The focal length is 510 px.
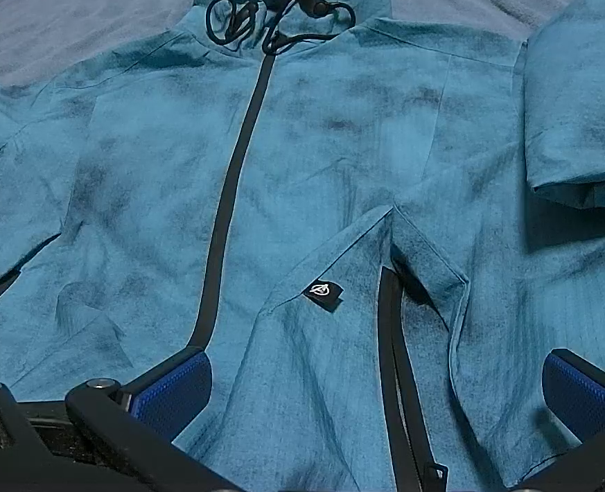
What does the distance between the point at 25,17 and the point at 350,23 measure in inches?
29.54

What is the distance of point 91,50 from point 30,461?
0.741m

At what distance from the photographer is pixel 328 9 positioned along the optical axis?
0.627m

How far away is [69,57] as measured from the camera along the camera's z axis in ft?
2.212

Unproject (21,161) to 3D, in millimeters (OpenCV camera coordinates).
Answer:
(-279, -79, 455)

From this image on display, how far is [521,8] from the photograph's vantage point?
0.625 meters

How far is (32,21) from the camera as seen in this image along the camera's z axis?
34.79 inches

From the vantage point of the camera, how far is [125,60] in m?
0.613

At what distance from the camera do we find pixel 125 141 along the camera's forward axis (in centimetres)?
47.8

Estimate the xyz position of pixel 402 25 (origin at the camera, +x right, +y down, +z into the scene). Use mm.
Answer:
(112, -259, 564)

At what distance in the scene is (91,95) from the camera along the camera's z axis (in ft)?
1.825

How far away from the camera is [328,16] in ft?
2.052

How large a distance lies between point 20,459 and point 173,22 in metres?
0.767

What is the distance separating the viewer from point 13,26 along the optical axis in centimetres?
89.3

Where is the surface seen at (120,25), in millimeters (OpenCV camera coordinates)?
(-302, -346, 746)
